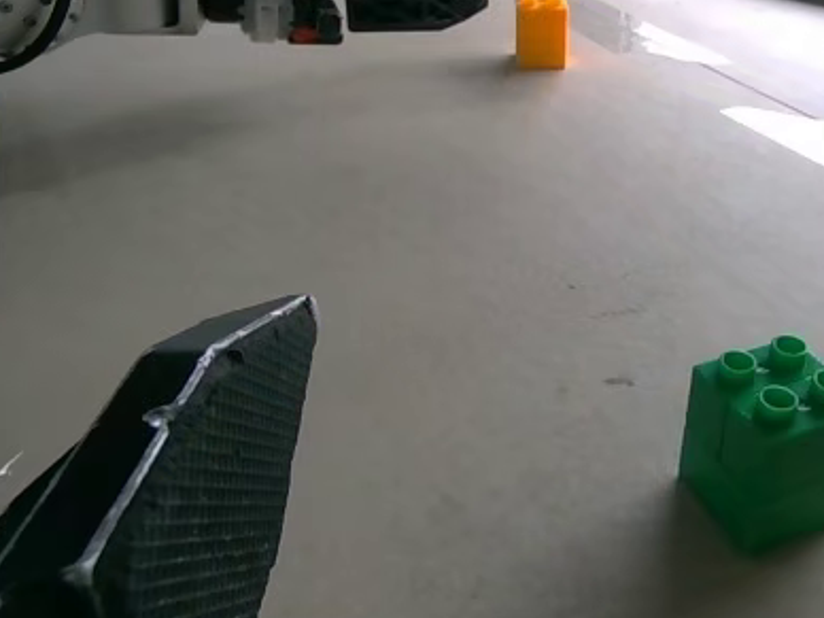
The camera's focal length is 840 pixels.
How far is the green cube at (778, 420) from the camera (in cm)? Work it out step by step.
Actual size: about 5.2 cm
Edges: (760, 550), (790, 336)
Size in the image = sqrt((790 - 760)^2 + (550 - 336)^2) = 216 px
Depth = focal length * actual size / size in the image = 840 * 5.2 / 216 = 20.2 cm
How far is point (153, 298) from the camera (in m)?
0.30
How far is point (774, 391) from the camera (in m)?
0.19
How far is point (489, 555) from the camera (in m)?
0.20
